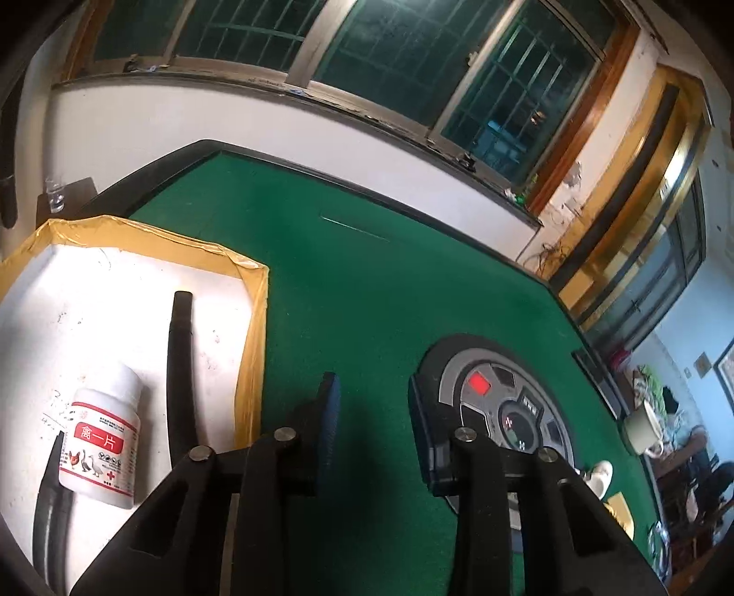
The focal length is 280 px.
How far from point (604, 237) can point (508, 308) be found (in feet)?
4.828

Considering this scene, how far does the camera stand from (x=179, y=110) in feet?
2.245

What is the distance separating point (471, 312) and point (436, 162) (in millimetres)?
957

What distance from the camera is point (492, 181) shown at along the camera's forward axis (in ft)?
3.869

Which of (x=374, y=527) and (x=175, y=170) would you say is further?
(x=175, y=170)

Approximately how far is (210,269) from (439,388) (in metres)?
0.190

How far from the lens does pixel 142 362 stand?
111 millimetres

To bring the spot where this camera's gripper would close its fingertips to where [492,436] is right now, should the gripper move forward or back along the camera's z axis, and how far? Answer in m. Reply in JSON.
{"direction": "forward", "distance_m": 0.055}

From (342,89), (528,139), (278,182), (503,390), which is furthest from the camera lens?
(528,139)

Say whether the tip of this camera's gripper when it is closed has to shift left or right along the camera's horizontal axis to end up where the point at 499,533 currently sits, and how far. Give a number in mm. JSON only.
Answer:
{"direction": "right", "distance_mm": 25}

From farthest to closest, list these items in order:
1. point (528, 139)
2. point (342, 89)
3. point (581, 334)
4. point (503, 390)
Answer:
point (528, 139) → point (342, 89) → point (581, 334) → point (503, 390)

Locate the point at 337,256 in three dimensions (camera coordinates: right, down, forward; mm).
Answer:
(-31, -53, 274)

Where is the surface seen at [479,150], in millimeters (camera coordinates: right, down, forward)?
(528, -767, 1116)

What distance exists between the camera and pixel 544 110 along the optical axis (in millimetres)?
963

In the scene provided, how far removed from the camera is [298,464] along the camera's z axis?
0.065 meters

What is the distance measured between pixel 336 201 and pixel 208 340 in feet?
1.018

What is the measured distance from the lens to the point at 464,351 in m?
0.253

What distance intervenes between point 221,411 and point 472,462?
0.116 meters

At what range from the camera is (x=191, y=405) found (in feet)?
0.350

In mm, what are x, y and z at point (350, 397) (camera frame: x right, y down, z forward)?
(-11, 52, 163)

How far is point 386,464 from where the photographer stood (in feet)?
0.456

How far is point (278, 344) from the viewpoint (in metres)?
0.166

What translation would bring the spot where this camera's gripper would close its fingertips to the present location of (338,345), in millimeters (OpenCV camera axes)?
(-22, -13, 60)

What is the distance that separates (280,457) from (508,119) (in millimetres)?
1534

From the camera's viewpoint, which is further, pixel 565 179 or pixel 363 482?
pixel 565 179

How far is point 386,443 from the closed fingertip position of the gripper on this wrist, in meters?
0.045
